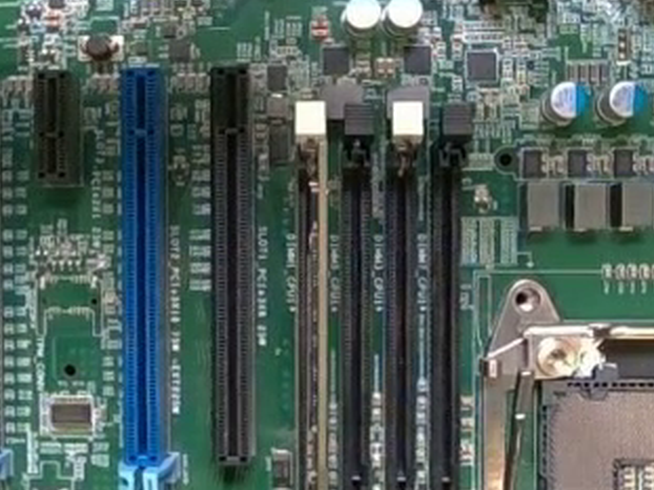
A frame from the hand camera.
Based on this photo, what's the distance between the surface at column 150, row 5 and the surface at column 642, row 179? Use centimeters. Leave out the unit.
12.1
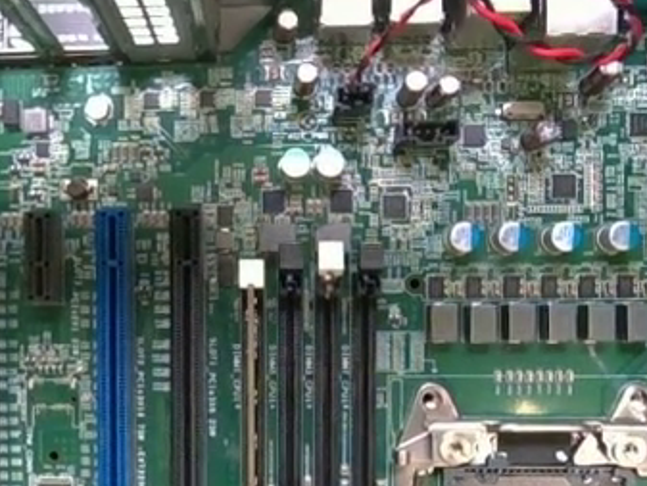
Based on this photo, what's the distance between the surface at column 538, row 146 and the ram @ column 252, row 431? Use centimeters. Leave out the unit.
10.9
